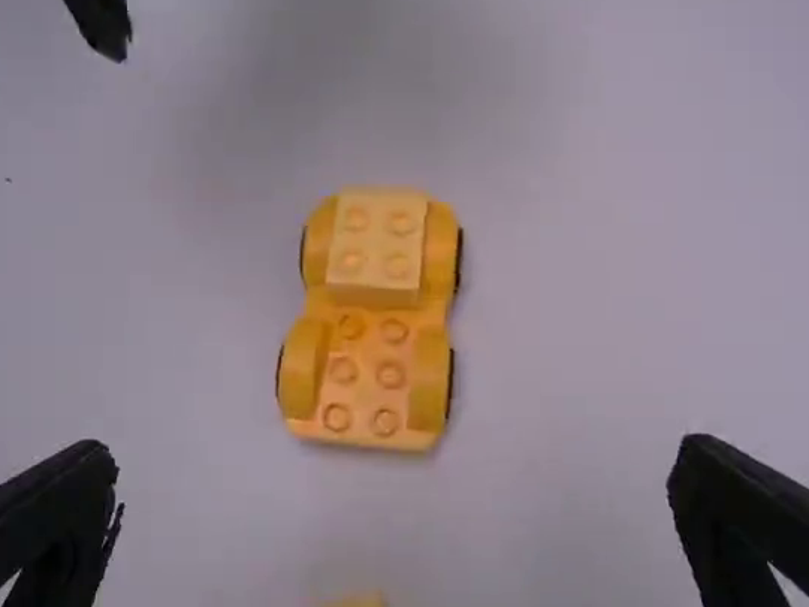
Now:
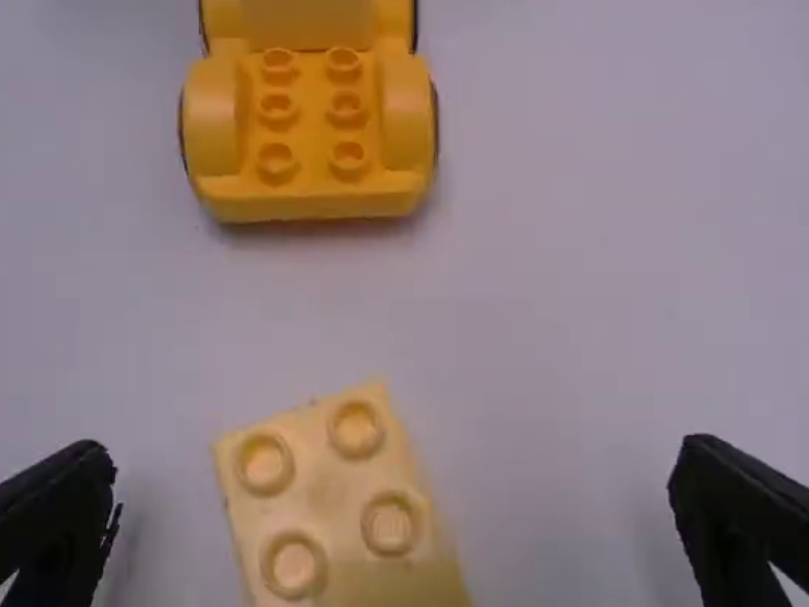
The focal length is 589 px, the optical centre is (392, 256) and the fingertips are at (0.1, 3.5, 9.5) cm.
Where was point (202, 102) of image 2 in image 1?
[293, 362]
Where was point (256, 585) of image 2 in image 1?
out of view
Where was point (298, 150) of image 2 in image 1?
[352, 406]
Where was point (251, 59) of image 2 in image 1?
[333, 314]
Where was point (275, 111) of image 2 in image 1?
[341, 372]
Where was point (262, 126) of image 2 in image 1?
[331, 380]
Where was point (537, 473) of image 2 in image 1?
out of view
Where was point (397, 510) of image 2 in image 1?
out of view
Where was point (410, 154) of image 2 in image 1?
[425, 421]
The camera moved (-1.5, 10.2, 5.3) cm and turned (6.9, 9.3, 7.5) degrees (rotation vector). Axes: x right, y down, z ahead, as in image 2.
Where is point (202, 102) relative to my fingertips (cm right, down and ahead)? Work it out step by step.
Same point in image 1: (293, 362)
Lens distortion: small
With the camera's turn undone = (293, 362) rotated by (-6.9, -9.3, -7.5) degrees = (207, 463)
Shift in y = 463 - 102 = 361 px
Pixels from centre = 463 - 256 = 207 px
Depth = (focal length × move down - pixels from centre × move ahead) / shift = (589 × 10.2 - 207 × 5.3) / 361 = (6007.8 - 1097.1) / 361 = 4910.7 / 361 = 13.6 cm
Right of the camera = (x - centre x) × depth / focal length = (202 - 392) × 13.6 / 589 = -4.4 cm
Down from the camera = (y - centre y) × depth / focal length = (102 - 256) × 13.6 / 589 = -3.6 cm
From the fingertips = (right, down, depth) - fingertips = (-4.4, -3.6, 13.6) - (0.1, 3.5, 9.5) = (-4.5, -7.1, 4.1) cm
Is that point where the fingertips would close? no
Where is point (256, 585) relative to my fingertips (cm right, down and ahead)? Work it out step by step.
Same point in image 1: out of view, so can't triangulate
Estimated depth ≈ 8.8 cm
Right of the camera = (x - centre x) × depth / focal length = (256 - 392) × 8.8 / 589 = -2.0 cm
Down from the camera = (y - centre y) × depth / focal length = (585 - 256) × 8.8 / 589 = 4.9 cm
From the fingertips = (right, down, depth) - fingertips = (-2.0, 4.9, 8.8) - (0.1, 3.5, 9.5) = (-2.1, 1.4, -0.7) cm
Is that point where the fingertips would close? maybe
